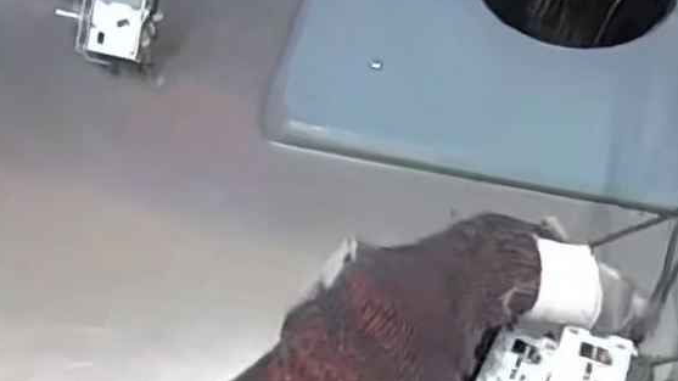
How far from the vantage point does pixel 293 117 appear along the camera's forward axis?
410mm

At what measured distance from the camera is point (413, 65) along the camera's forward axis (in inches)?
16.70

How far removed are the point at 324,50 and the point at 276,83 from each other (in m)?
0.035

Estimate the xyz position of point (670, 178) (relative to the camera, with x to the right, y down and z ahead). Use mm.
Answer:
(172, -6, 369)

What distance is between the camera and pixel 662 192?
36.5cm

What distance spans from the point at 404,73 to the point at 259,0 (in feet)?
0.357

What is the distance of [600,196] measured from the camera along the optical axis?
371 millimetres

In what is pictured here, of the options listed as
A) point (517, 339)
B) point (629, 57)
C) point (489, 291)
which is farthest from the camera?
point (629, 57)

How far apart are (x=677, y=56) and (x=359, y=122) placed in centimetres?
19.3

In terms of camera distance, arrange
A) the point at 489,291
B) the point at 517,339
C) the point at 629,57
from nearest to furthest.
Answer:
the point at 489,291, the point at 517,339, the point at 629,57

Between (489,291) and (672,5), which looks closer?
(489,291)

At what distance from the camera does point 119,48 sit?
1.387 feet

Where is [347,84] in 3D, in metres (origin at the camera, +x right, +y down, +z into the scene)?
(0.005, -0.061, 0.418)

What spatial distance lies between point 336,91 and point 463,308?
0.730 ft

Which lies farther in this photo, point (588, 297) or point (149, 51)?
point (149, 51)

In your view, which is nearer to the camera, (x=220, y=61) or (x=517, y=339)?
(x=517, y=339)

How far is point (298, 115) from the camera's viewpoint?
1.347ft

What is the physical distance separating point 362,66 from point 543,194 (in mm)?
129

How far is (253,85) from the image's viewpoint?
424 millimetres

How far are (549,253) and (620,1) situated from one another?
0.873 ft

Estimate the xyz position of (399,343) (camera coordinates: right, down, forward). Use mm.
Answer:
(18, 46, 221)

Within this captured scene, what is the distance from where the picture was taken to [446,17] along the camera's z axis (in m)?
0.439

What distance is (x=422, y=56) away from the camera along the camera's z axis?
0.427 meters
